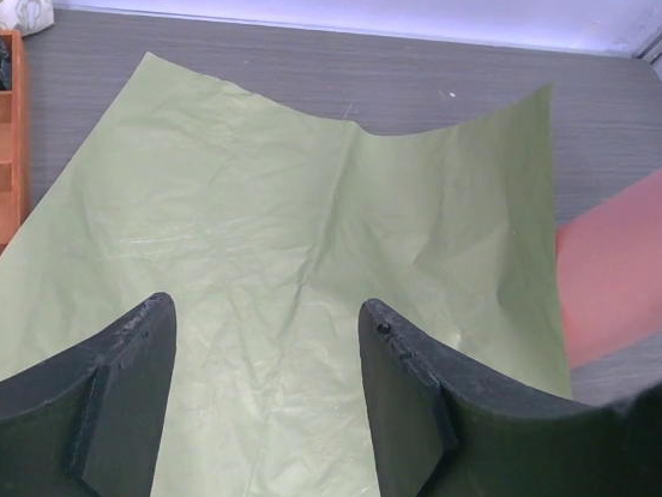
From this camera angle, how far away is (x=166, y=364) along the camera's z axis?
5.27 inches

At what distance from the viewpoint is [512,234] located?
508 mm

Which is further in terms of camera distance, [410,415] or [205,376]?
[205,376]

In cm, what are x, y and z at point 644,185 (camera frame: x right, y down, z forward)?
(22.3, -4.5, 39.6)

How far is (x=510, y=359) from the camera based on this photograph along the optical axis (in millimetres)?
500

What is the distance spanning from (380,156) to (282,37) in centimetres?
22.3

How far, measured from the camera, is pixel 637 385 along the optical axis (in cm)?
58.3

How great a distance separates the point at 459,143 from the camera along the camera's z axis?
0.583 m

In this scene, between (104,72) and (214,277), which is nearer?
(214,277)

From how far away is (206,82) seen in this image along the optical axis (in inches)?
23.91

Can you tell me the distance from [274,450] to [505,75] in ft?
2.040

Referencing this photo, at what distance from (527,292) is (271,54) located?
0.426 meters

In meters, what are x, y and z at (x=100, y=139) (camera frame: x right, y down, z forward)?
(-0.242, -0.114, 0.518)

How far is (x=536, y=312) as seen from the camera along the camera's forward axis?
476 millimetres

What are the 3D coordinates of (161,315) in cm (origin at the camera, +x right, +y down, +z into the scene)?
(-4.3, 1.7, 12.8)

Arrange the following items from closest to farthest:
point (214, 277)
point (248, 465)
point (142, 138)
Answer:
point (248, 465)
point (214, 277)
point (142, 138)

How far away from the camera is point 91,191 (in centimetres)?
48.1

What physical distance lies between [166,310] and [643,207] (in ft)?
1.218

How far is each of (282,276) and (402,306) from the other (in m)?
0.126

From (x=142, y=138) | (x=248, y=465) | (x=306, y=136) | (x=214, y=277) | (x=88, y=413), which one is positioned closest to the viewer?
(x=88, y=413)

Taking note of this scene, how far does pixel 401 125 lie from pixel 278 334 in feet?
1.079

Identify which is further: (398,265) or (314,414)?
(398,265)

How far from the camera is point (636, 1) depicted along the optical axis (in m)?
0.824
